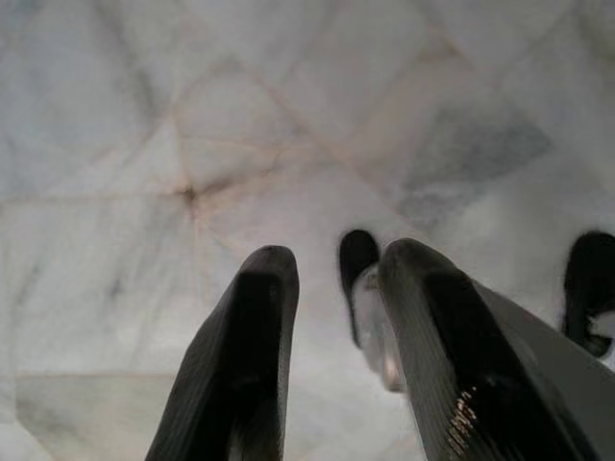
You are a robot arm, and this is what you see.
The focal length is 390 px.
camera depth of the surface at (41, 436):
72.6 cm
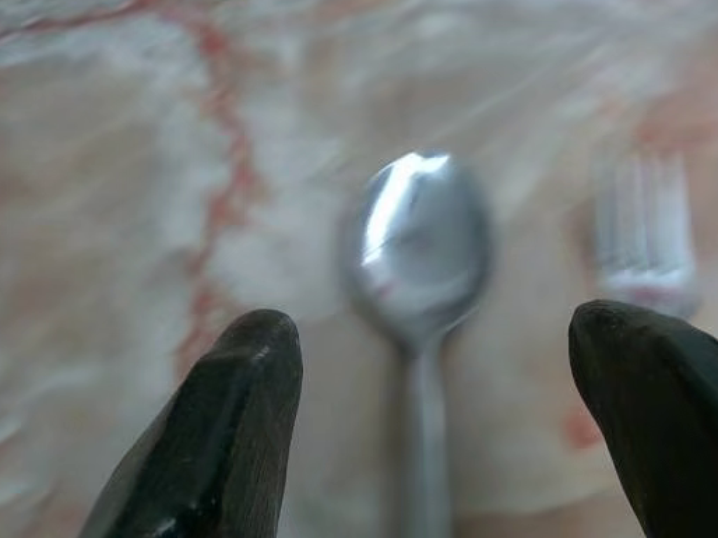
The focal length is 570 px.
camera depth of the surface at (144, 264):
18.2 cm
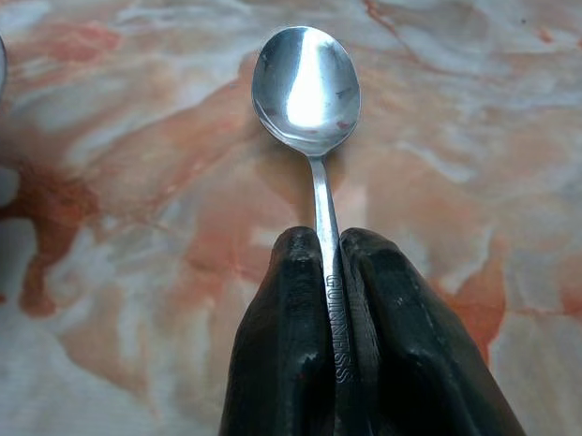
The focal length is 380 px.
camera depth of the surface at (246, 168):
13.8 cm
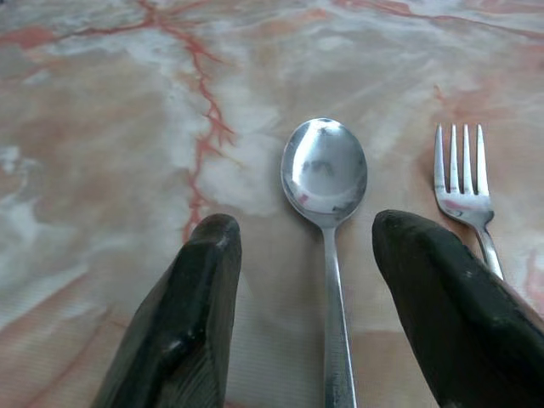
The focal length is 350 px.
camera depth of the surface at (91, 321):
13.1 cm
